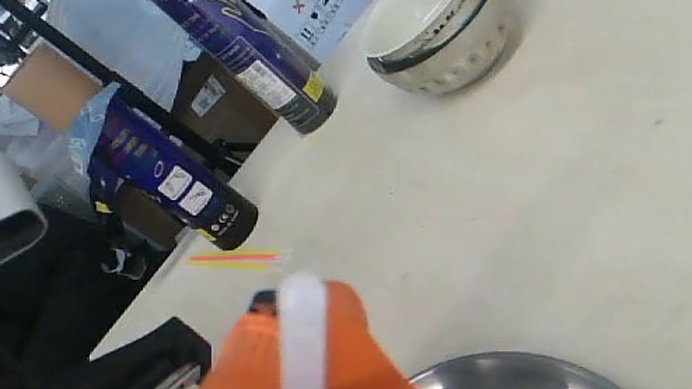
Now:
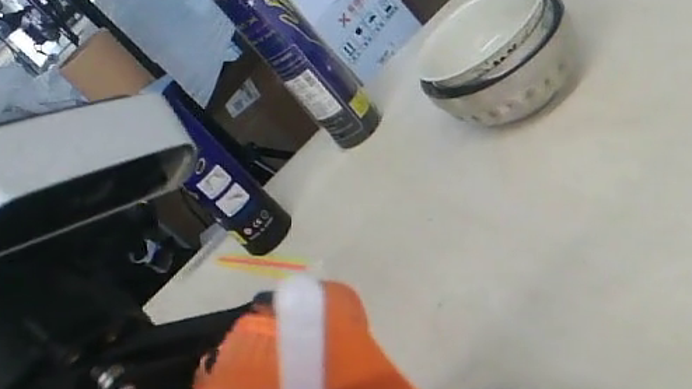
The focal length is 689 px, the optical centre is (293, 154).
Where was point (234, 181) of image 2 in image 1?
[196, 179]
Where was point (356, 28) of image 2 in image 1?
[311, 13]
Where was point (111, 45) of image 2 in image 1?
[50, 62]
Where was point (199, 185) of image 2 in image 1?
[160, 188]
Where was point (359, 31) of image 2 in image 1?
[315, 15]
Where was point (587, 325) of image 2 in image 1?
[545, 279]
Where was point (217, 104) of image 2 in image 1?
[183, 105]
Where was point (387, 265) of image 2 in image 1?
[353, 244]
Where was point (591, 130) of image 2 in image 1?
[535, 87]
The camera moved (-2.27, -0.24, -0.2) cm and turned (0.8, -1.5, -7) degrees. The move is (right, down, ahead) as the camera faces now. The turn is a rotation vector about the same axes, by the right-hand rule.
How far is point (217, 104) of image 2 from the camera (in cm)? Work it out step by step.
In image 1: (183, 105)
Lens distortion: small
Corrected for the turn = (183, 105) rotated by (-0.8, 1.5, 7) degrees = (208, 103)
Shift in x = 208 − 217 = -9 px, too small to triangulate
Depth by eye ≈ 181.6 cm
